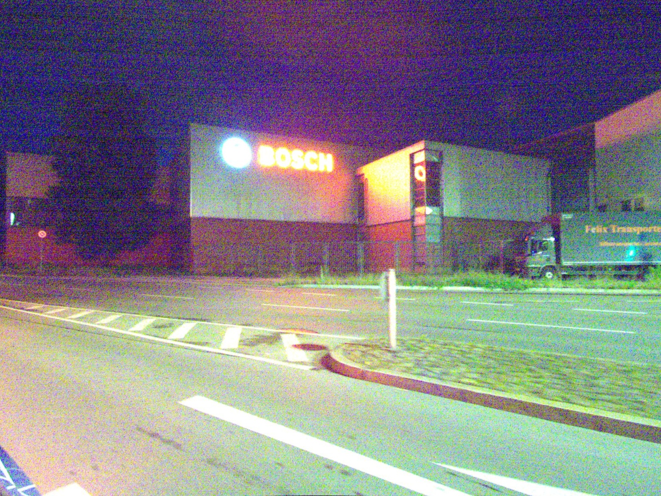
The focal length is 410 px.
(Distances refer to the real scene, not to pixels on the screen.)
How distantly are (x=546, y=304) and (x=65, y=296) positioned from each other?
1659 cm

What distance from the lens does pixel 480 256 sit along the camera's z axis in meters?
28.5

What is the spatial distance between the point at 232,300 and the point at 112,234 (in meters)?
27.8

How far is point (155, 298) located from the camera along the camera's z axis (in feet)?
47.4

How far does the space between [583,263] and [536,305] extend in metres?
13.4

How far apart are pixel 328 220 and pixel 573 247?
20043mm

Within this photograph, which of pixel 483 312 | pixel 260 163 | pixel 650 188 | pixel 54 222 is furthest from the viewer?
pixel 54 222

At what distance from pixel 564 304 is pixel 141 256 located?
140 feet

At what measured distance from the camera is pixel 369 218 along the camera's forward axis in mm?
36466

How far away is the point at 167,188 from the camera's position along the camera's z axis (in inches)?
1820

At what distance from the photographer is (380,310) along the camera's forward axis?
10.9 metres

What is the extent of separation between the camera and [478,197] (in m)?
32.2

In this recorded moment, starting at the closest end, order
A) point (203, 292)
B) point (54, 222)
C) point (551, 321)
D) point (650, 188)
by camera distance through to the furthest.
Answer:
point (551, 321) → point (203, 292) → point (650, 188) → point (54, 222)

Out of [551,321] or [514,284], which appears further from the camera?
[514,284]

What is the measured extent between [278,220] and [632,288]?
82.0 feet

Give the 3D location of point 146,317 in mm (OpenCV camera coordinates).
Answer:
(-4457, 1638, 9887)

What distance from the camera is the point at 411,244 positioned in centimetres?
3141

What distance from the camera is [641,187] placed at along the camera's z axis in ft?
91.0

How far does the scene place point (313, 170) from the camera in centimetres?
3685

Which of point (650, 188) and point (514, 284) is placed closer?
point (514, 284)

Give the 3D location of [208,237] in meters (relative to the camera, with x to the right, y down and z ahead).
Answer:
(-9.74, -0.78, 32.63)

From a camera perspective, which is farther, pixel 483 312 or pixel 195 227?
pixel 195 227

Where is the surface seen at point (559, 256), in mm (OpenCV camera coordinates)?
(12756, 463, 23330)
